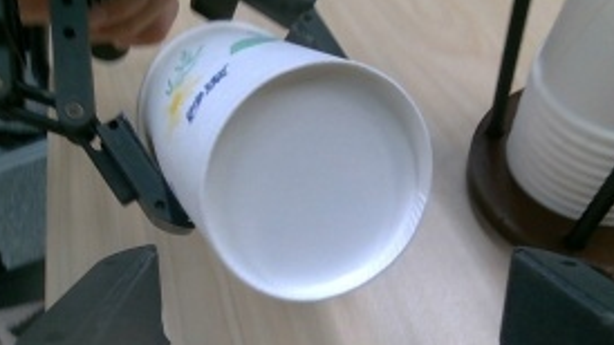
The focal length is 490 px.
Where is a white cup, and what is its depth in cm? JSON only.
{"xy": [287, 137], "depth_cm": 10.0}
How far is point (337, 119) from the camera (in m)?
0.102
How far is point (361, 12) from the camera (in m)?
0.311
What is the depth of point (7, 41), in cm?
13.4
